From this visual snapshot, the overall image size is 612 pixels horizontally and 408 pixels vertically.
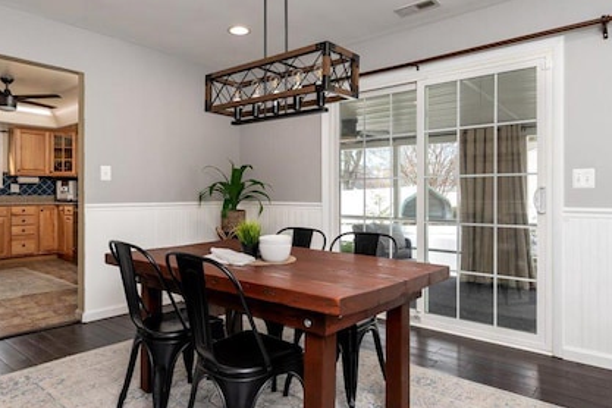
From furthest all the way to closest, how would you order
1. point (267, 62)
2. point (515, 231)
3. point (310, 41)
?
1. point (310, 41)
2. point (515, 231)
3. point (267, 62)

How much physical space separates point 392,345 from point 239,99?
5.11 ft

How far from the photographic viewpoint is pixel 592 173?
3089 mm

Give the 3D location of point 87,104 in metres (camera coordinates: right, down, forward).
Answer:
(-1.97, -0.89, 3.75)

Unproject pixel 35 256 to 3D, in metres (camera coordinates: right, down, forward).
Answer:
(-4.48, 0.86, 6.91)

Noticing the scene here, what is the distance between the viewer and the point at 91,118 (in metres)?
3.78

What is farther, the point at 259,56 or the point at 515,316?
the point at 259,56

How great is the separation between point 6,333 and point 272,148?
305cm

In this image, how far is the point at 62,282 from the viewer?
17.4ft

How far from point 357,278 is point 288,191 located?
292 centimetres

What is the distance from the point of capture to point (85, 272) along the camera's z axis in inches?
149

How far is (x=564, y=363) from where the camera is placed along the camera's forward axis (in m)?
3.12

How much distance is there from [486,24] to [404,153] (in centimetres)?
119

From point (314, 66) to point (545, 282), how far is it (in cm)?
238

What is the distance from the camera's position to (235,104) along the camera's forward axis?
2.44m

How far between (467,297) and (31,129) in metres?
7.04

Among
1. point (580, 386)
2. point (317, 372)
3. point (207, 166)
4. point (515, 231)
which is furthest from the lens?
point (207, 166)

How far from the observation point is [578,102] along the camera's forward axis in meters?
3.12

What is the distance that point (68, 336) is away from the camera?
335cm

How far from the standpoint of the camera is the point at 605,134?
9.95ft

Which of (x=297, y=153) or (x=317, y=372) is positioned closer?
(x=317, y=372)

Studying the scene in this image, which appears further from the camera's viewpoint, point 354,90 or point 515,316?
point 515,316

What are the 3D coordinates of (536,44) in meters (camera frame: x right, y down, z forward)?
(1.66, -1.16, 3.25)
